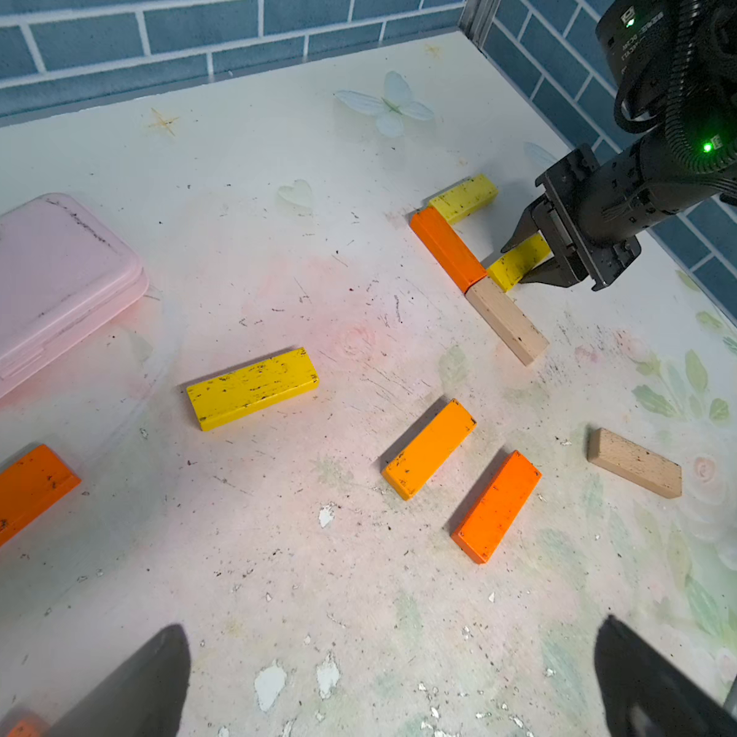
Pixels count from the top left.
Prompt: I need to know whether the loose blocks is less than 0.11 meters from the hand's fingertips. (Y/N)
Response: N.

Prompt: How far do the arm's fingertips sit from the tan block? Use m. A rough figure will do.
Response: 0.33

